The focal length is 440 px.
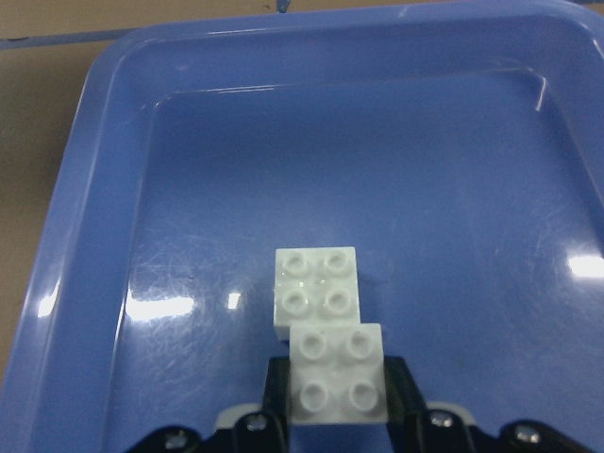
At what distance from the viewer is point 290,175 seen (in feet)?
0.710

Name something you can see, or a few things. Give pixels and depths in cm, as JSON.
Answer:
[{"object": "resting block", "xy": [316, 290], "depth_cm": 16.3}, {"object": "held block", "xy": [337, 373], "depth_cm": 14.3}]

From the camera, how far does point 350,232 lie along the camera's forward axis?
0.199m

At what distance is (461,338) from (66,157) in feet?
0.603

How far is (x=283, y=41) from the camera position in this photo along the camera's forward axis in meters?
0.229

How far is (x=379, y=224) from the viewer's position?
200 millimetres

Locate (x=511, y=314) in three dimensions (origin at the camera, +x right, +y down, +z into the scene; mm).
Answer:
(82, 37, 176)

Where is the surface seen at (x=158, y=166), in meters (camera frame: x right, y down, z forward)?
(-0.077, -0.029, 0.224)

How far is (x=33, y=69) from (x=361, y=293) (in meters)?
0.247

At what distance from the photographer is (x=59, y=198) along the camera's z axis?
0.593ft

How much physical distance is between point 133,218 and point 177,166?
35 millimetres

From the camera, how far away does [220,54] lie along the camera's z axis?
0.234 m

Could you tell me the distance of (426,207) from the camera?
0.203 m

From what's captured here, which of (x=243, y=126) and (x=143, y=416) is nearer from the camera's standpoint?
(x=143, y=416)

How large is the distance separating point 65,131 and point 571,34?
27.4cm

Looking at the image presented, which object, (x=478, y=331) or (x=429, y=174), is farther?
(x=429, y=174)

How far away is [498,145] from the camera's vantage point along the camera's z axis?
0.716 feet

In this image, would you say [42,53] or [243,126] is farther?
[42,53]
